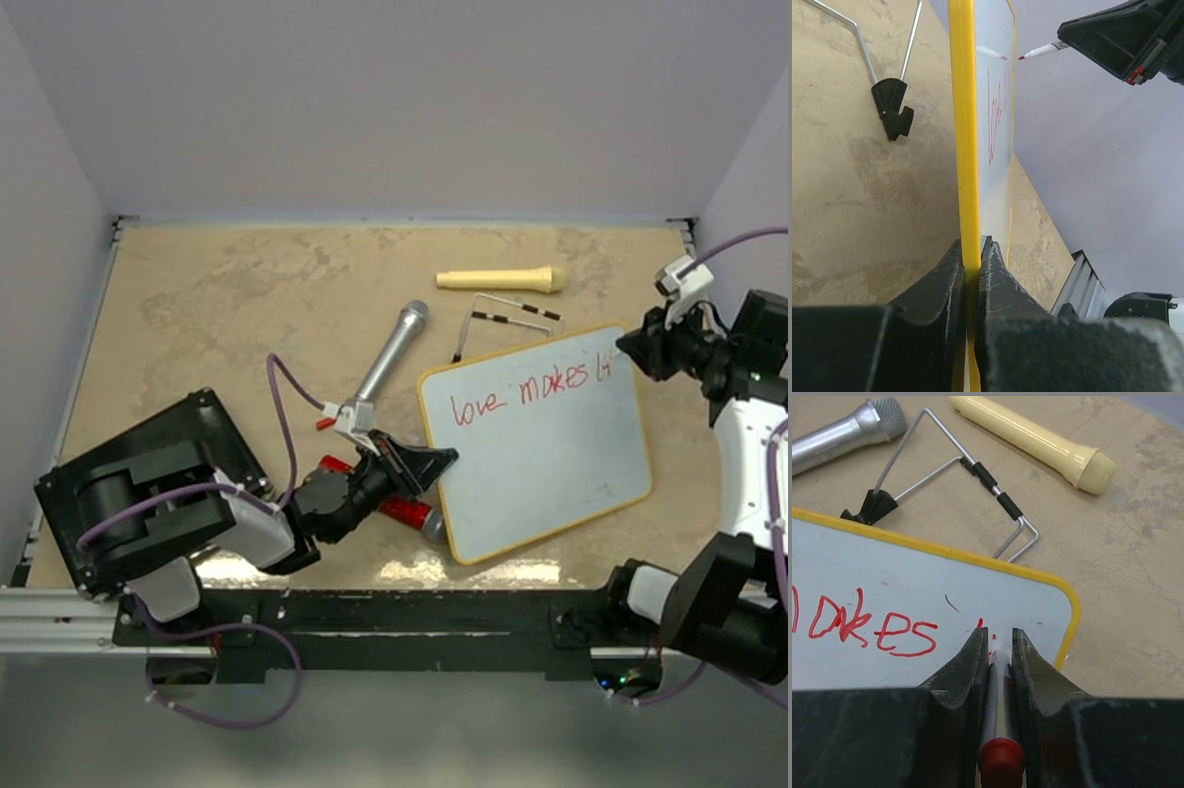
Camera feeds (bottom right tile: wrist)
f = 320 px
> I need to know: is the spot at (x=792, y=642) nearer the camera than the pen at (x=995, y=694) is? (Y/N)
N
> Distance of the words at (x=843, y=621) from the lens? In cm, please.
Around 20.8 cm.
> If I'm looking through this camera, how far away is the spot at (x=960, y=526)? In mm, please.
382 mm, roughly.
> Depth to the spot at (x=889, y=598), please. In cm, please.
I'd estimate 20.4 cm.
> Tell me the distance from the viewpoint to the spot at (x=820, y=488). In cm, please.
It's 40.1 cm away.
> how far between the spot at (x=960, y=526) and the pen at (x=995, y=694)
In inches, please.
approx 12.0 in
